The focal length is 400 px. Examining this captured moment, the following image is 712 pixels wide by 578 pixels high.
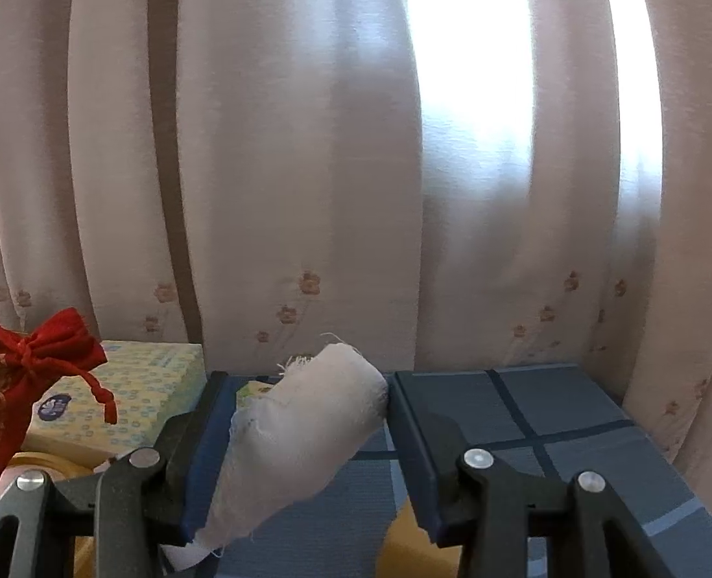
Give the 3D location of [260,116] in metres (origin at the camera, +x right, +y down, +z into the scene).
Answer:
(-0.068, -0.126, 0.266)

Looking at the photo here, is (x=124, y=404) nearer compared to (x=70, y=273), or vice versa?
(x=124, y=404)

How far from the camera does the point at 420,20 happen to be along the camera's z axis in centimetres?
25.8

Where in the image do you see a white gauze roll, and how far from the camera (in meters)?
(304,429), 0.094 meters

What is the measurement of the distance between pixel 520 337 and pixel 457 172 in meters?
0.166

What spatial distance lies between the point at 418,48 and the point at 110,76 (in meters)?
0.243

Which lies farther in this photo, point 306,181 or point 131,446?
point 306,181

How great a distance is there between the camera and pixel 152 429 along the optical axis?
7.61 inches

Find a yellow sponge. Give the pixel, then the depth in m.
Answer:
(417, 565), 0.136 m

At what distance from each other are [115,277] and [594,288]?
440mm

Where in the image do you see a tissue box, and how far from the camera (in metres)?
(135, 396), 0.206 metres

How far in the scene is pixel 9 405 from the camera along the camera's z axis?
0.109 m

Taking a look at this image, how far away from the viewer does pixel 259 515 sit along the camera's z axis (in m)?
0.097

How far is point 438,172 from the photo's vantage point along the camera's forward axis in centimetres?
29.6

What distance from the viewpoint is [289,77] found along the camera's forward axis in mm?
255

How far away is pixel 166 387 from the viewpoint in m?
0.225

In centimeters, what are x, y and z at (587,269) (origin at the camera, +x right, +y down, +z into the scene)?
(21.4, -1.6, 32.1)

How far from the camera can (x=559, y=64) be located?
9.94 inches

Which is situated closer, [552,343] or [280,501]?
[280,501]

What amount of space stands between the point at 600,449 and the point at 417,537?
182 mm
